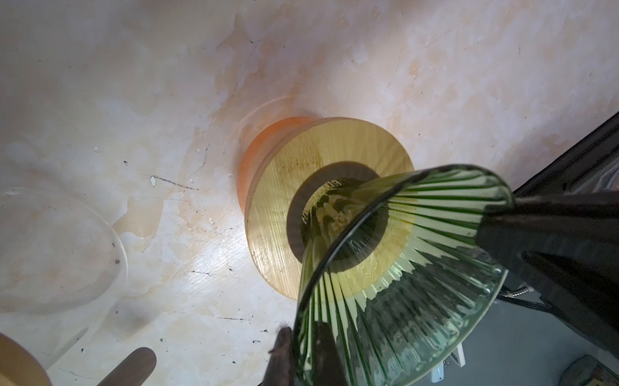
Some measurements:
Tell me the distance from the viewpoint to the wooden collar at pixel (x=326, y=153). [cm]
The depth of the wooden collar at pixel (x=326, y=153) is 12.8cm.

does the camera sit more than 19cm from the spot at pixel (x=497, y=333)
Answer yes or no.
Yes

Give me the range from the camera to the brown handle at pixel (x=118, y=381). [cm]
Relative to the camera, the brown handle at pixel (x=118, y=381) sits at a depth of 17.1cm.

